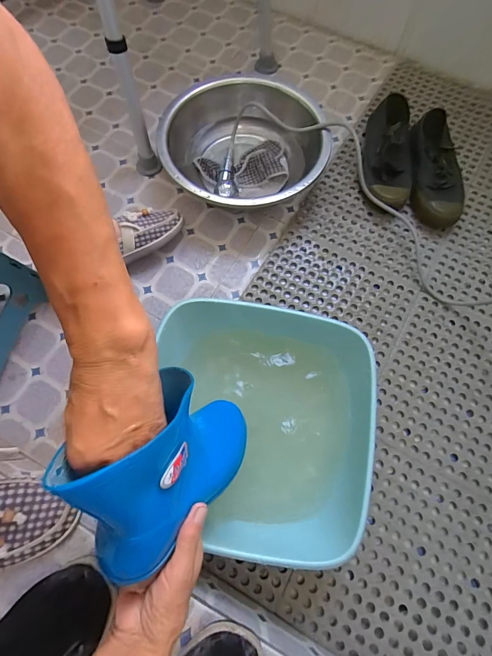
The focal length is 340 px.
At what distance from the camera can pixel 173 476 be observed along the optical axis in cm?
29.2

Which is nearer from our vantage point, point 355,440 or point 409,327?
point 355,440

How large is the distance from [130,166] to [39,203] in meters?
0.61

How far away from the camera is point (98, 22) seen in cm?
96.9

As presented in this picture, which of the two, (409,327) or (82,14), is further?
(82,14)

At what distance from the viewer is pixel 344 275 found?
0.67 meters

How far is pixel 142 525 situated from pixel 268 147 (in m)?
0.74

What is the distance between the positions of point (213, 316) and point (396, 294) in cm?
36.9

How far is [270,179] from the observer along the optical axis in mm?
716

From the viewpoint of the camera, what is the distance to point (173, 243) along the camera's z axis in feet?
2.25

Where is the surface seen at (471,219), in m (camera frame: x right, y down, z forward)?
(0.477, -0.230, 0.728)

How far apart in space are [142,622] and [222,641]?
11.9 cm

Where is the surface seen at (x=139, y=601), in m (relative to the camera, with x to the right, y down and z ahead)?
(-0.099, 0.253, 0.318)

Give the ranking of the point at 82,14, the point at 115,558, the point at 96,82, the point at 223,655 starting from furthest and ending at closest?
1. the point at 82,14
2. the point at 96,82
3. the point at 223,655
4. the point at 115,558

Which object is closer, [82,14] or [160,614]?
[160,614]

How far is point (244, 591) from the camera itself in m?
0.49

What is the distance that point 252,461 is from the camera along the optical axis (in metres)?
0.51

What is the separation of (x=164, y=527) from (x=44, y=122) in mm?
318

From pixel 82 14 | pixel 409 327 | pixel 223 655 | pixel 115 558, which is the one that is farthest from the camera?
pixel 82 14

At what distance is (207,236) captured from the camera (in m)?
0.70

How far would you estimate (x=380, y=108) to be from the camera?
0.74 metres

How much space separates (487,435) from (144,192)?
793 millimetres

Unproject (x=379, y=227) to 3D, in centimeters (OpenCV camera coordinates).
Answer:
(27.6, -20.7, 71.3)
